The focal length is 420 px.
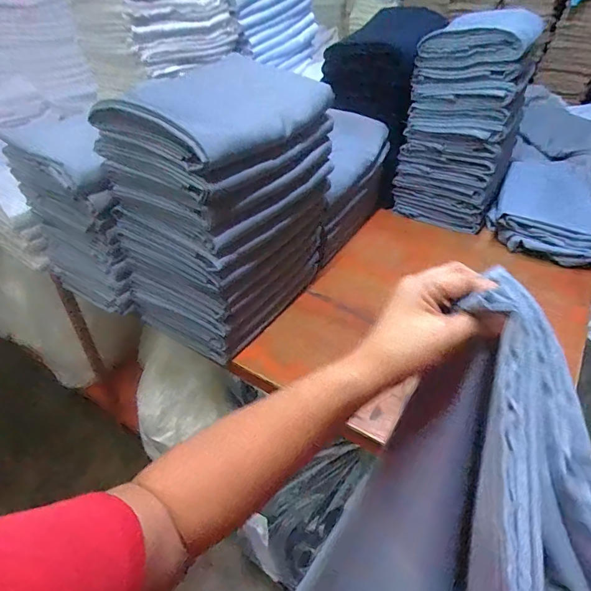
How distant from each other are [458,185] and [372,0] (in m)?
1.805

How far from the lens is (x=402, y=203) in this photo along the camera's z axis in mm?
1311

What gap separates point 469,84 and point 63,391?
1591 millimetres

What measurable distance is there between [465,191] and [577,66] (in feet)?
5.430

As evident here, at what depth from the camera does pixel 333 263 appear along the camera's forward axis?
1.111 metres

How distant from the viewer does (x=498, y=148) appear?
109.2 cm

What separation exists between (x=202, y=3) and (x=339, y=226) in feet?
2.400

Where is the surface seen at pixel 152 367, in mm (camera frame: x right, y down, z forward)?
(-396, 200, 1170)

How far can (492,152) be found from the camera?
1.098 m

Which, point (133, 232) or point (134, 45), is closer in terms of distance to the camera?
point (133, 232)

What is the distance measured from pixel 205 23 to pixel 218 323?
925 millimetres

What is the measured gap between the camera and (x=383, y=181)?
1321mm

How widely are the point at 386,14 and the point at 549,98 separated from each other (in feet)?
4.438

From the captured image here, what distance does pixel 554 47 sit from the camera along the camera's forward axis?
216.9cm

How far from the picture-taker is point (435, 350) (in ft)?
1.039

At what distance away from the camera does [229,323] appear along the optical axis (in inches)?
30.82

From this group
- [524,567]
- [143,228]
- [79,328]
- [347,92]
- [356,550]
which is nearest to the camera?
[524,567]

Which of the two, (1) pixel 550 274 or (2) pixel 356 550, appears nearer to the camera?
(2) pixel 356 550

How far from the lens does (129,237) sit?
81.7 cm

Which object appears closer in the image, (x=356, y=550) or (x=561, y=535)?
(x=561, y=535)

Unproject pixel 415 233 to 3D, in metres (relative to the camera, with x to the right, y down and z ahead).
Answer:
(0.359, -0.184, 1.261)

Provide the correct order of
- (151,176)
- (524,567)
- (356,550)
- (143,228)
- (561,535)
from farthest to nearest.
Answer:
(143,228) → (151,176) → (356,550) → (561,535) → (524,567)

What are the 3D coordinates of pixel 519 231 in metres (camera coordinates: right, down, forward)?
(0.603, -0.172, 1.143)
